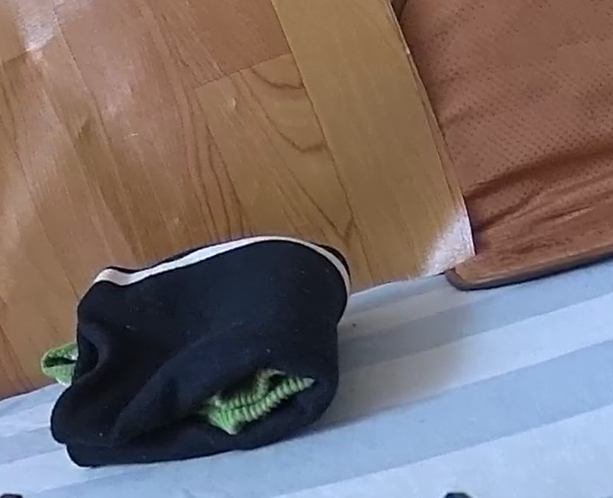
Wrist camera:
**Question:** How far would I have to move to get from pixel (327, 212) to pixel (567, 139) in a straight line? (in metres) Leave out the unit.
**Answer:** 0.222

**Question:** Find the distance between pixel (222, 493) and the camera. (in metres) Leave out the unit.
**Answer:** 0.316

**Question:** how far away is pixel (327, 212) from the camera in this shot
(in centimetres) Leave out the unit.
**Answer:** 57.5

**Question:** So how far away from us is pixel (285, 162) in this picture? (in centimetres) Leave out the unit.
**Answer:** 56.3

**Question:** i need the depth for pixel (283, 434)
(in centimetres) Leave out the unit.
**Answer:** 34.6

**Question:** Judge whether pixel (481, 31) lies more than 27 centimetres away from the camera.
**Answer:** Yes.

